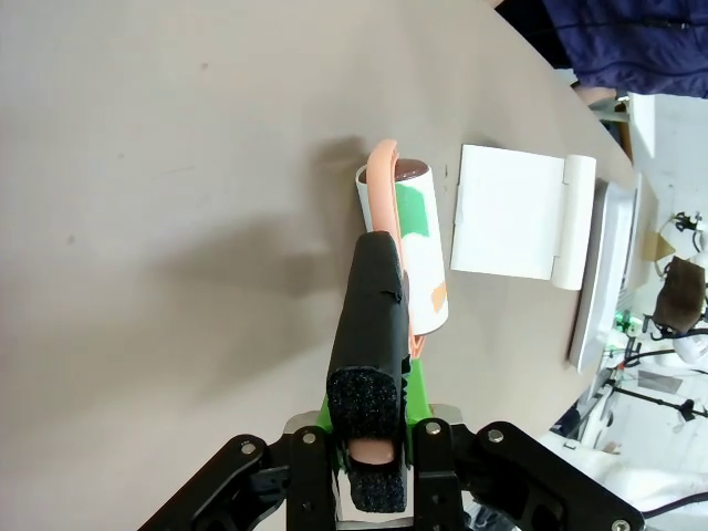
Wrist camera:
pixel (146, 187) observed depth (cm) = 15.2
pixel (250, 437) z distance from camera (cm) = 10.2
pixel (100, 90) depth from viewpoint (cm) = 12.6
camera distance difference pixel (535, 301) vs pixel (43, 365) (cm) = 34.8
